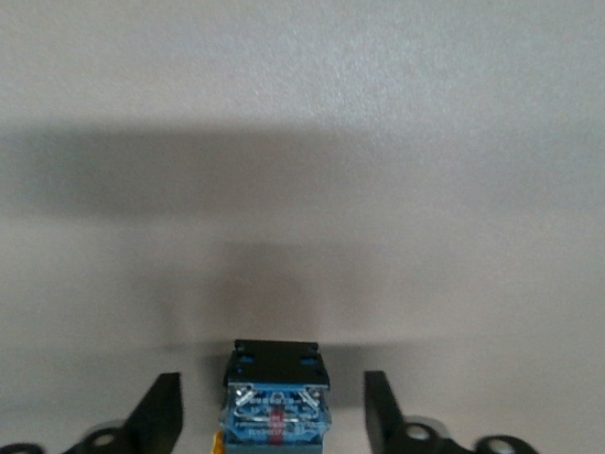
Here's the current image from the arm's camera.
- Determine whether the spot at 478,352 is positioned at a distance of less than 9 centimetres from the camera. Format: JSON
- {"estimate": false}
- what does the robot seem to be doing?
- probably picking up or placing a small part
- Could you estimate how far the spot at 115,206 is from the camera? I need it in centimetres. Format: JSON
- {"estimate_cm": 14.0}
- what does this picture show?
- a small black and clear blue part with a bit of orange sits between two black gripper fingers, against a plain greyish surface with soft shadows.
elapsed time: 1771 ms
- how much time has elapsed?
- 1771 ms
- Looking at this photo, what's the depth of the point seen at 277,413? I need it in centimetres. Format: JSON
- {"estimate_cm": 12.9}
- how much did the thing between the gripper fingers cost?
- can't tell from the photo
